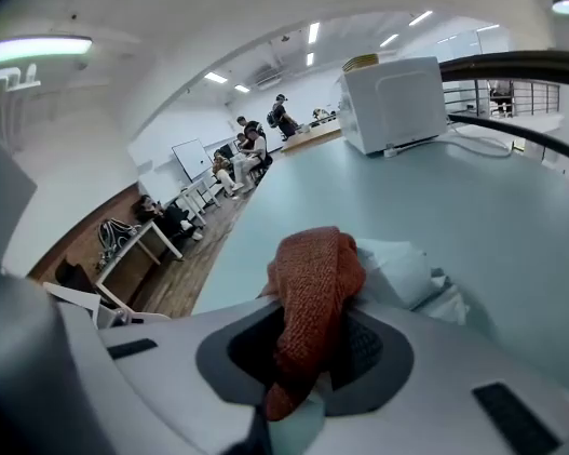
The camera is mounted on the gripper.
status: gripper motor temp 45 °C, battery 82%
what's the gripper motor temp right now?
45 °C
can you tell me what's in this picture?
a gripper is holding a reddish-brown cloth over a pale blue-green table, with a white boxy appliance on it and several people sitting and standing in the room behind.
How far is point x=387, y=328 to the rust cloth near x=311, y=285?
42 millimeters
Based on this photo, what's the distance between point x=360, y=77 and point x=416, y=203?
357 millimeters
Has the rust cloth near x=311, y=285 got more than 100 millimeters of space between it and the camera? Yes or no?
no
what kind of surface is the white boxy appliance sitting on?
a pale blue-green tabletop
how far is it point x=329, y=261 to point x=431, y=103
567 millimeters
